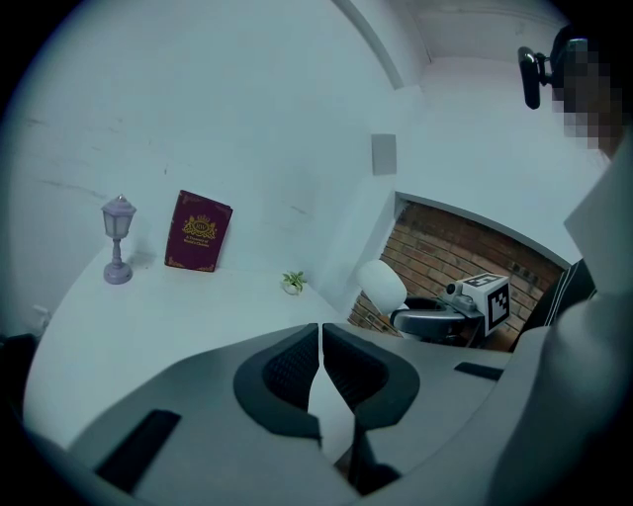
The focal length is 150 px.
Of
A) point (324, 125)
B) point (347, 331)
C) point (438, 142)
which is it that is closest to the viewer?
point (347, 331)

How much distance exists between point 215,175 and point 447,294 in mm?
616

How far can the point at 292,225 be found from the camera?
0.62m

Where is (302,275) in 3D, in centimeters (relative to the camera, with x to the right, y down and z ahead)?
(-6.1, 9.5, 57.2)

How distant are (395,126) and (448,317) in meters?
0.89

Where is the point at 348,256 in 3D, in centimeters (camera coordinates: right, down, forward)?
(17.2, 3.1, 82.2)

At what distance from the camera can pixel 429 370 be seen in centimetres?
3.9

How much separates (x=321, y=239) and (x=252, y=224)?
36.1cm

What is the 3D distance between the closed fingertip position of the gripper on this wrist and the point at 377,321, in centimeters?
87.5

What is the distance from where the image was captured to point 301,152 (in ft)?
1.65

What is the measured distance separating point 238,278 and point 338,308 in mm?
624

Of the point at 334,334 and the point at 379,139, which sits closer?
the point at 334,334

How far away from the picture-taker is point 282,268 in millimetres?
670

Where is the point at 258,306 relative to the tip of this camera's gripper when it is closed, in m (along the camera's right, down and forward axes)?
(-0.183, 0.112, 0.298)

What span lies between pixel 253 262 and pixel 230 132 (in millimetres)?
457

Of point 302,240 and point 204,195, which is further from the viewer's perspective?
point 302,240

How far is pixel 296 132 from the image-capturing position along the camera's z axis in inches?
17.90

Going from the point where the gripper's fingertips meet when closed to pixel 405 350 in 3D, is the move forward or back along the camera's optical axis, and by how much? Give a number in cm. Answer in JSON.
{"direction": "back", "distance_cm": 5.7}

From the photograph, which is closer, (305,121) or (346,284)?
(305,121)

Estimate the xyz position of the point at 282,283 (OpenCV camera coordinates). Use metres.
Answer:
(-0.150, 0.137, 0.613)

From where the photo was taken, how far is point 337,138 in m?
0.57

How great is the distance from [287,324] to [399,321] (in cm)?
32.9

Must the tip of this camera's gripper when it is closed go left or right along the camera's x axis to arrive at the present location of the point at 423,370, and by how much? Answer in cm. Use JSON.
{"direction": "right", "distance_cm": 3.1}

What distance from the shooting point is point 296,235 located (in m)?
0.65

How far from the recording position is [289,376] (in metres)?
0.06

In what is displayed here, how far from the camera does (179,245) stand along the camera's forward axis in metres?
0.34

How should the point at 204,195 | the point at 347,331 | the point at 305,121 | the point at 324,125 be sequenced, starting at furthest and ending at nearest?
the point at 324,125 > the point at 305,121 > the point at 204,195 > the point at 347,331
